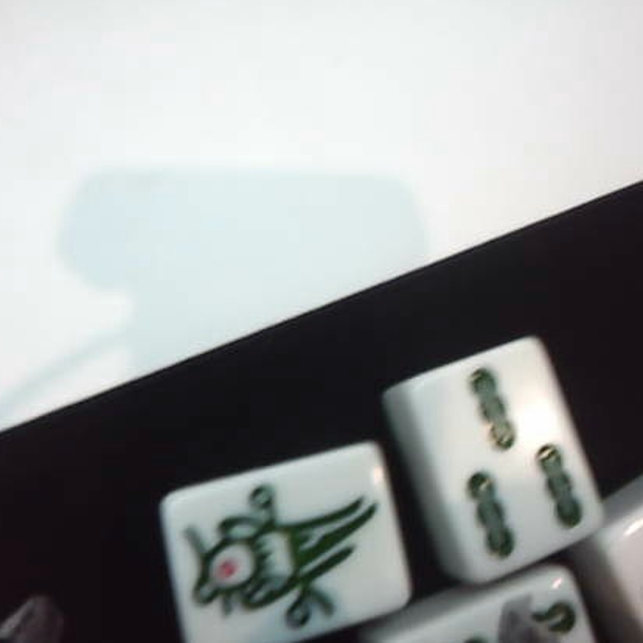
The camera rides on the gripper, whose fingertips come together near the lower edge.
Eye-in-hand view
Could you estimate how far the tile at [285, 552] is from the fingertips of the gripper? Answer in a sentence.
From the end effector fingertips to the tile at [285, 552] it is 4.3 cm.

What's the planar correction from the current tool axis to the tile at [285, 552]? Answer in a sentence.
Aligning the claw with the tile at [285, 552] in the tool frame takes 0.1 cm left and 2.1 cm down.

